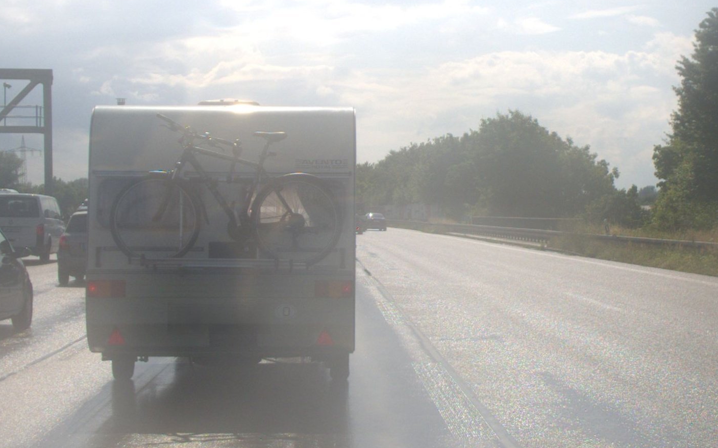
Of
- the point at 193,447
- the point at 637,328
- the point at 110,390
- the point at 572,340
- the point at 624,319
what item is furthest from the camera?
the point at 624,319

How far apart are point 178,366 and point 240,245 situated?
1.10m

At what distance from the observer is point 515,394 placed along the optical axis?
14.5 m

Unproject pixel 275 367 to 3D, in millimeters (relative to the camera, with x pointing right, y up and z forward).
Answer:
(-650, -1120, 13678)

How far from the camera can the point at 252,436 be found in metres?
11.9

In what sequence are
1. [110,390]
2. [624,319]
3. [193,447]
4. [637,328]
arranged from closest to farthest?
1. [193,447]
2. [110,390]
3. [637,328]
4. [624,319]

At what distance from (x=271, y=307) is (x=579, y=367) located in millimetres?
4372

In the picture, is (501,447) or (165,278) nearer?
(501,447)

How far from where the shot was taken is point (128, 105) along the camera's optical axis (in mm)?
15129

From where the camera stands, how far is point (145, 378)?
13.7m

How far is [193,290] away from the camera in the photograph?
13.6 m

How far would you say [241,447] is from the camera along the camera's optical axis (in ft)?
36.8

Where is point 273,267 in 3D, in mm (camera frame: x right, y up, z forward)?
(-648, -331, 13229)

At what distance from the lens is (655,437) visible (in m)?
11.9

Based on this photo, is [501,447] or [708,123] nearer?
[501,447]

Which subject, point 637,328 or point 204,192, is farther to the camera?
point 637,328

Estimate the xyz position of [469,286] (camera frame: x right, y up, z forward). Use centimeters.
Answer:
(224, -126, 3547)

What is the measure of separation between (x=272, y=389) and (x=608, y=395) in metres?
2.81

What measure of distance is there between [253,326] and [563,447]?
3.40 metres

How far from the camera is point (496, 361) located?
1785cm

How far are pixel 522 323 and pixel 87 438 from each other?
440 inches

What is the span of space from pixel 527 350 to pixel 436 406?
590 cm

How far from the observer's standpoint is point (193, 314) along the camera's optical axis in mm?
13664
